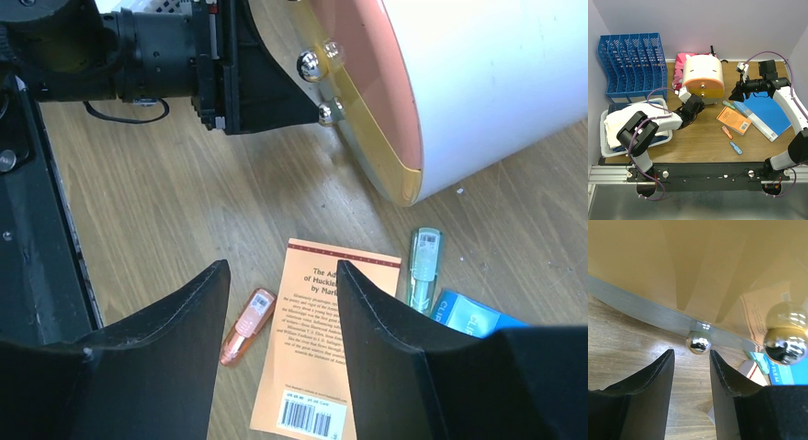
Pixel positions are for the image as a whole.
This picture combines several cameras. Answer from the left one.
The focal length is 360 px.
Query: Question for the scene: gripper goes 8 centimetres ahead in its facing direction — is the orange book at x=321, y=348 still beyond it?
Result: no
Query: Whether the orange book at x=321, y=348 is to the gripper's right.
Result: yes
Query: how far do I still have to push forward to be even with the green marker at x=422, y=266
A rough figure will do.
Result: ~4 inches
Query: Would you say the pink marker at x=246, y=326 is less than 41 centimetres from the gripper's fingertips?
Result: yes
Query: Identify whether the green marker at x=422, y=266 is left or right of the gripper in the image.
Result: right
